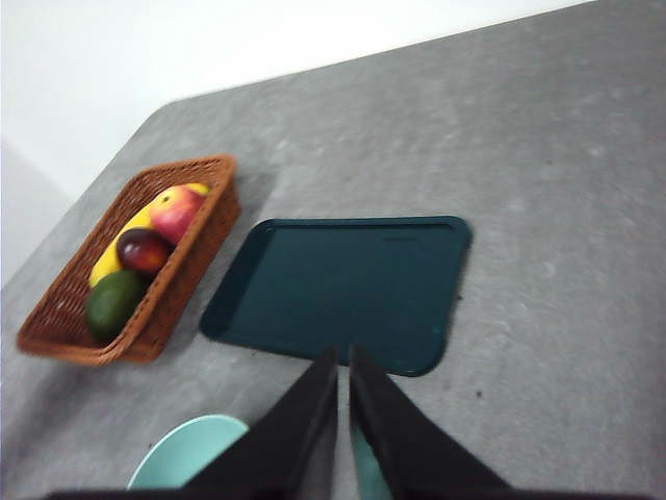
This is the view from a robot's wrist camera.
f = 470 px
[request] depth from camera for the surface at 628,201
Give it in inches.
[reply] Its depth is about 15in.
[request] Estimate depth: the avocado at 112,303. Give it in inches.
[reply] Close to 19in.
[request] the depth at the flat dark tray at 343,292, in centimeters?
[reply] Estimated at 45cm.
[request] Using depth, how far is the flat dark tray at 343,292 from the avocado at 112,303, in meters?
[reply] Around 0.25m.
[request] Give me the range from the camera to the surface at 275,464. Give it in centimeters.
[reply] 7cm or so.
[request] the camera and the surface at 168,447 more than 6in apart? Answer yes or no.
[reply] Yes.
